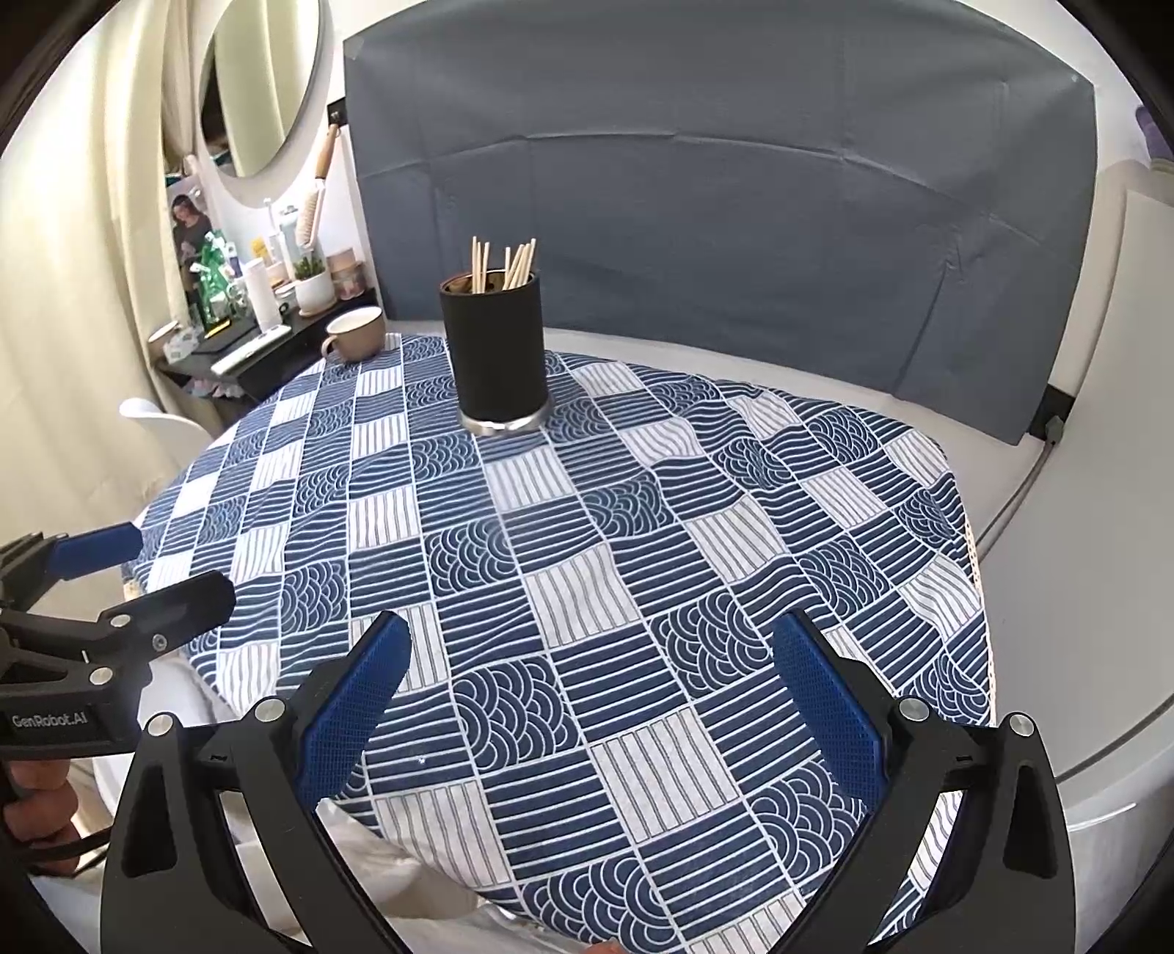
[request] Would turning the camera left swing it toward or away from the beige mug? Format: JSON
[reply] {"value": "toward"}
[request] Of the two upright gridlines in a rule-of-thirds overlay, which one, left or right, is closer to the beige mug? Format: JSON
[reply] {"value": "left"}
